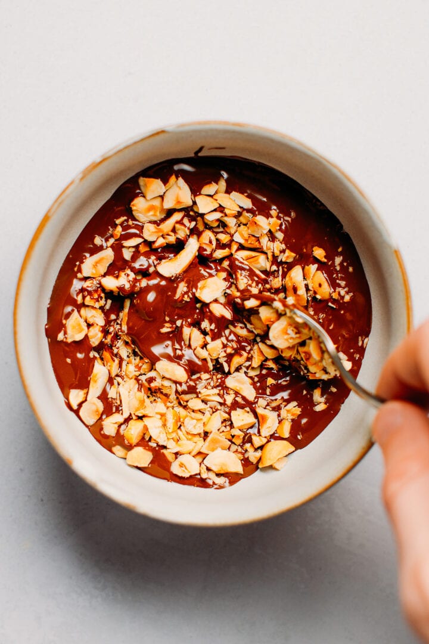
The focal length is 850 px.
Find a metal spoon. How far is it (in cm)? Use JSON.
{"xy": [338, 361], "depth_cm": 29.8}
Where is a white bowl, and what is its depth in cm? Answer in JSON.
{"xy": [304, 460], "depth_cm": 31.3}
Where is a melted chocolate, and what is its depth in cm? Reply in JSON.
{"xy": [187, 311], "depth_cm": 32.2}
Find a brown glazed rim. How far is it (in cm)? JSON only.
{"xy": [49, 217], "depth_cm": 28.4}
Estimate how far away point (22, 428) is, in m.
0.330
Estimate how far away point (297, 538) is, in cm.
33.9
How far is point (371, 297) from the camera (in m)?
0.307
